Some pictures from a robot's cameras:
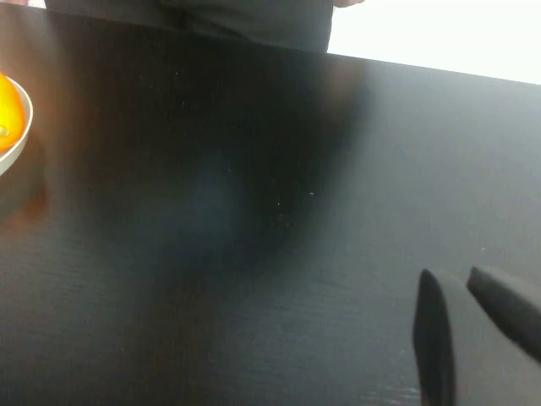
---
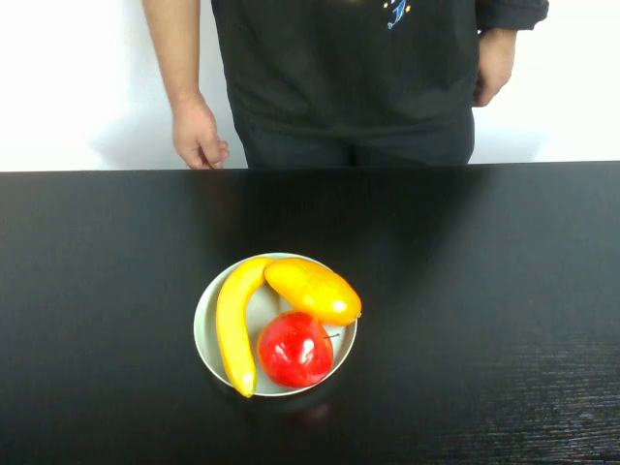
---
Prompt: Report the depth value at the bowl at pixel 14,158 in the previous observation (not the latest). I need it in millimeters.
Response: About 374 millimetres

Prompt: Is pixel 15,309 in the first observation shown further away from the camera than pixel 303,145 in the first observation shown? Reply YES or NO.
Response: NO

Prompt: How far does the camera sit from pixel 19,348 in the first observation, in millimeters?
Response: About 282 millimetres

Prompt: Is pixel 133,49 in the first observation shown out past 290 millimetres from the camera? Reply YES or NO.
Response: YES

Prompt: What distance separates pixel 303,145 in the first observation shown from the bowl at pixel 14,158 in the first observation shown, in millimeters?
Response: About 231 millimetres

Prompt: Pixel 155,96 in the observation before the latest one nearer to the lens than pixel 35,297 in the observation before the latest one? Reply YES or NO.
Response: NO

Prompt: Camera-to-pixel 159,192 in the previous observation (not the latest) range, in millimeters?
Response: About 385 millimetres

